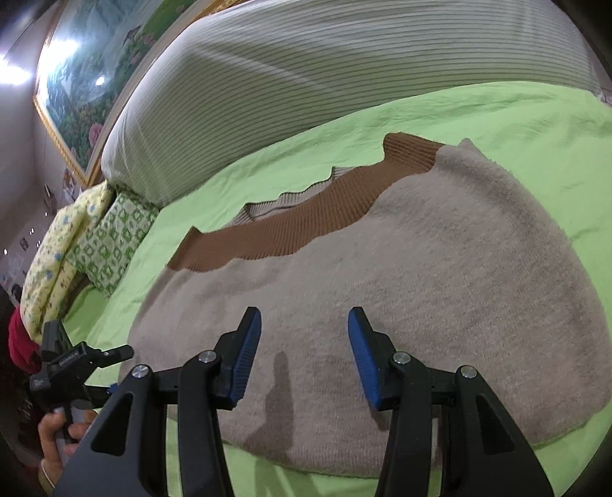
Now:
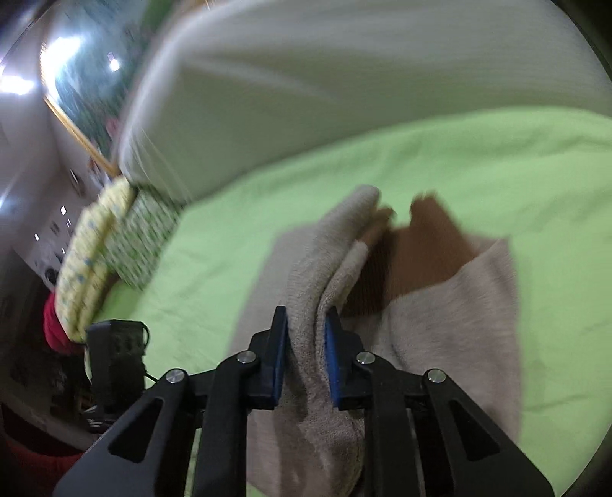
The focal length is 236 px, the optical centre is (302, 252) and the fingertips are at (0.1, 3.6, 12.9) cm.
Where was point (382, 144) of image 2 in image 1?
[357, 119]
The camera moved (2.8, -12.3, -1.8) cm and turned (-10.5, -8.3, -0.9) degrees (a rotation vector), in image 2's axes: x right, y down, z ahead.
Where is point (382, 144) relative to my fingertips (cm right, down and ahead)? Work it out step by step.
Match in image 1: (357, 119)
Lens distortion: too large to triangulate
Depth by eye ≈ 28.6 cm
Right of the camera ≈ 10.9 cm
Down from the camera ≈ -14.9 cm
From the fingertips = (right, down, depth) - fingertips = (10.9, -14.9, 28.6) - (0.1, 3.6, 12.9) = (10.8, -18.5, 15.7) cm
Between the fingers? no
